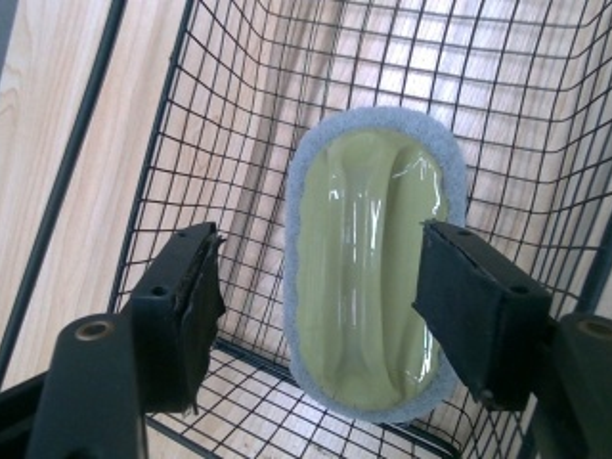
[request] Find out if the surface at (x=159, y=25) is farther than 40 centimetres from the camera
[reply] Nope.
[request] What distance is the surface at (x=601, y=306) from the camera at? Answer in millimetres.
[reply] 178 millimetres.
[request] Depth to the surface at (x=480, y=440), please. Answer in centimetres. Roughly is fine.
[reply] 19 centimetres.
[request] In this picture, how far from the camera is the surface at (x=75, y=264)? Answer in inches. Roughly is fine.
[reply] 10 inches.
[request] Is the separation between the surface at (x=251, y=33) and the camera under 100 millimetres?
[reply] Nope.
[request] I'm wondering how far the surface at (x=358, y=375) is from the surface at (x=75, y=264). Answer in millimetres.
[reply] 201 millimetres.
